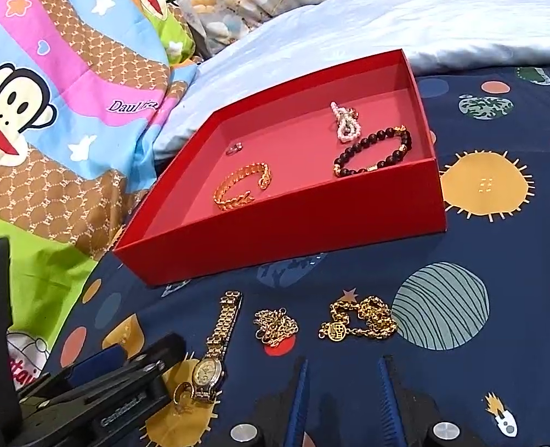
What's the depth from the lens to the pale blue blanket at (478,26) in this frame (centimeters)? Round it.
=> About 37 centimeters.
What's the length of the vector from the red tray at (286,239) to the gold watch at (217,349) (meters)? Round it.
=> About 0.08 meters.
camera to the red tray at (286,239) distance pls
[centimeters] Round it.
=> About 21 centimeters.
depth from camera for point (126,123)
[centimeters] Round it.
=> About 58 centimeters.
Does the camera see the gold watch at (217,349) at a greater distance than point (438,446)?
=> Yes.
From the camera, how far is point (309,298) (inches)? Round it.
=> About 8 inches.
